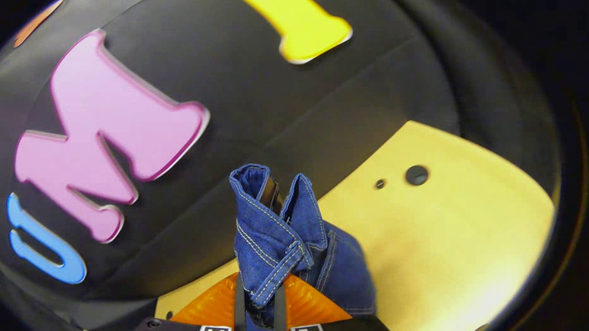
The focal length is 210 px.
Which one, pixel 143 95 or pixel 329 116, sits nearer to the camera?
pixel 143 95

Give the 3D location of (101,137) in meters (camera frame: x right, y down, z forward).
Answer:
(-0.252, -0.053, 0.178)

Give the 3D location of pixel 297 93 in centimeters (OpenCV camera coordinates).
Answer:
(0.9, -13.3, 31.4)

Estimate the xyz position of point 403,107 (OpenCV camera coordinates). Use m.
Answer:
(0.297, -0.176, 0.470)

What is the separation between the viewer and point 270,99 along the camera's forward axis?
0.969 ft

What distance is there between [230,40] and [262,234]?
26.8 centimetres

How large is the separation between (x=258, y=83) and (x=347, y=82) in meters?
0.18

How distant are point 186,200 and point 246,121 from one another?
7.06 inches

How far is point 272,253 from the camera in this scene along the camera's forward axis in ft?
0.37

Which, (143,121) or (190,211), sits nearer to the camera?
(143,121)

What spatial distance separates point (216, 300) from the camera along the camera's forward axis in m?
0.08

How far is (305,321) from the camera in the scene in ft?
0.22

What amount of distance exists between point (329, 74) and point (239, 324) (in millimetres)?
381

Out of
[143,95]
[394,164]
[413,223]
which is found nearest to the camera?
[143,95]

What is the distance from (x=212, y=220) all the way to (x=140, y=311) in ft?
2.15

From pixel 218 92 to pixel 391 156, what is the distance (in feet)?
1.28

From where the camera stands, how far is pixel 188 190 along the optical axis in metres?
0.29

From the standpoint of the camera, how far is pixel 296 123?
341 mm

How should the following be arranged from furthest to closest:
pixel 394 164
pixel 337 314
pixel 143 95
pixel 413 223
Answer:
1. pixel 394 164
2. pixel 413 223
3. pixel 143 95
4. pixel 337 314

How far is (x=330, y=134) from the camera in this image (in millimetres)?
390

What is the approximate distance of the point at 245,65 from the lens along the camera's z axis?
0.25 metres

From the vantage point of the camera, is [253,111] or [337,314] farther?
[253,111]

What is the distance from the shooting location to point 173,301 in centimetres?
42.0
